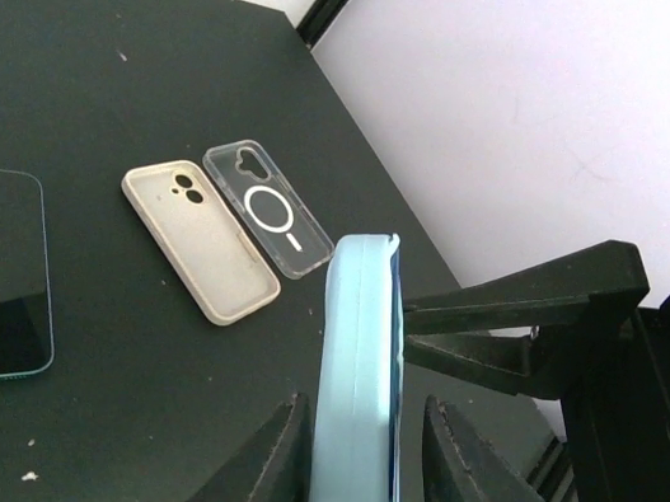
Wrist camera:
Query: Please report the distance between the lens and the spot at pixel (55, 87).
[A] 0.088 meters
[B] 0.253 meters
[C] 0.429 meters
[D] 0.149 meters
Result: [C] 0.429 meters
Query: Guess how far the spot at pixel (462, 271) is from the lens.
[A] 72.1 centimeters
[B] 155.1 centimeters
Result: [A] 72.1 centimeters
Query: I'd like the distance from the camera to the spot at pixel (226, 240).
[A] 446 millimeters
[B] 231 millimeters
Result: [A] 446 millimeters
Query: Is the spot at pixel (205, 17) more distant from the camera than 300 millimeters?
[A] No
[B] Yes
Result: [B] Yes
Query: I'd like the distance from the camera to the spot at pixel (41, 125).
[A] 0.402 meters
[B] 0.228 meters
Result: [A] 0.402 meters
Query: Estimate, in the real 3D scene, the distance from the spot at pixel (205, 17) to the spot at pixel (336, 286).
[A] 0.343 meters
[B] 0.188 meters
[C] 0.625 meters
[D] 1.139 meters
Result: [C] 0.625 meters
